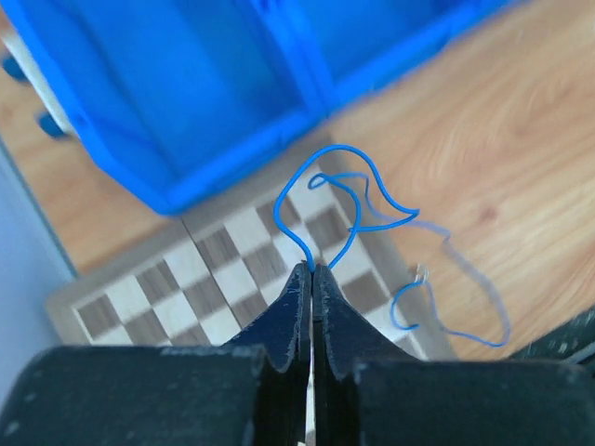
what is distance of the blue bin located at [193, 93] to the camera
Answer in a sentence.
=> The distance between the lens and the blue bin located at [193, 93] is 37 centimetres.
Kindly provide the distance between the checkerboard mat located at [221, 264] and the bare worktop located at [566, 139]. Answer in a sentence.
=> The 3D distance between the checkerboard mat located at [221, 264] and the bare worktop located at [566, 139] comes to 32 centimetres.
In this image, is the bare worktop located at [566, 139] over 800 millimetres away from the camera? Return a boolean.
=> False
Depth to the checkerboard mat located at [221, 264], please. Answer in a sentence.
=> The checkerboard mat located at [221, 264] sits 34 centimetres from the camera.
